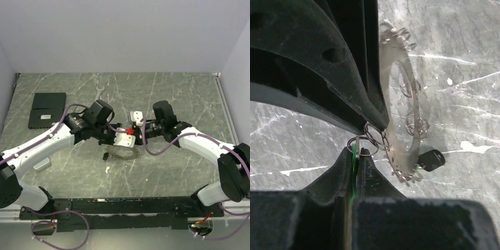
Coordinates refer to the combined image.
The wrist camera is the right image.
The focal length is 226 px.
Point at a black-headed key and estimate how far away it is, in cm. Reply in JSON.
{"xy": [431, 160], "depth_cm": 28.3}
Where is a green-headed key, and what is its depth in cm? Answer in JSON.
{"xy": [354, 162], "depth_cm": 11.5}
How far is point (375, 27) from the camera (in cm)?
12.5
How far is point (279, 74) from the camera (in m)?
0.089
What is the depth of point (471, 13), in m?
0.241
